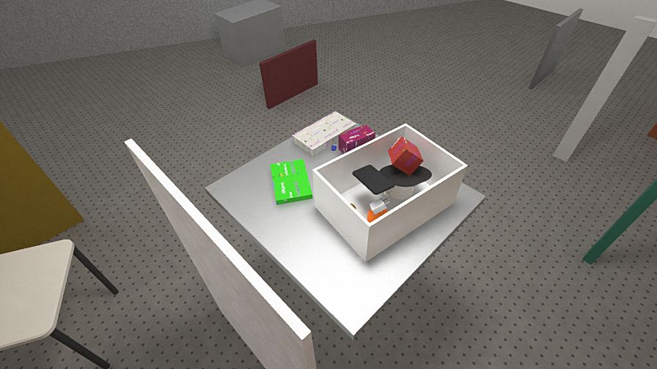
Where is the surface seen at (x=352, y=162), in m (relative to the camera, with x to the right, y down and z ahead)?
(0.076, -0.072, 1.113)

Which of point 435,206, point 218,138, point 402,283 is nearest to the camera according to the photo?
point 402,283

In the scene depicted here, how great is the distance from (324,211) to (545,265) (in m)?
1.481

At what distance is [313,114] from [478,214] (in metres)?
1.517

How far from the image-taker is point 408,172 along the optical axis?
1093 mm

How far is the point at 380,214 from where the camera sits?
103.7 cm

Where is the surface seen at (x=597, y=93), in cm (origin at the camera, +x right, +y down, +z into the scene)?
(162.6, -55.2, 210.3)

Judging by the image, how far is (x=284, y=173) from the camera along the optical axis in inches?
48.46

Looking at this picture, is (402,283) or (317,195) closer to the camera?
(402,283)

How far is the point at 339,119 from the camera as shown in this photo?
143.3 cm

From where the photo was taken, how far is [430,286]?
182.5 cm

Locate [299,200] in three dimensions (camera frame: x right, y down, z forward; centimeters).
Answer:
(-9.8, 5.6, 117.1)

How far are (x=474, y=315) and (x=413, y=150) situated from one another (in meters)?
1.078

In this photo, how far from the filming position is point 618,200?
220.1 centimetres

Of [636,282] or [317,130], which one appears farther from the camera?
[636,282]

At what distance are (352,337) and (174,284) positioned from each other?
1335mm

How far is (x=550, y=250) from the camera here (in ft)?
6.442

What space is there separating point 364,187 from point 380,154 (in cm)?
12.6

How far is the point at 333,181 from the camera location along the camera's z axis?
1.116 meters

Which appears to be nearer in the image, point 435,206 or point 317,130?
point 435,206

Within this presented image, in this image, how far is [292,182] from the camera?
1200 mm

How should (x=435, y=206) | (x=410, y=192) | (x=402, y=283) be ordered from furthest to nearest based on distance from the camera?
(x=410, y=192), (x=435, y=206), (x=402, y=283)

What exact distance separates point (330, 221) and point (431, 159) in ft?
1.274
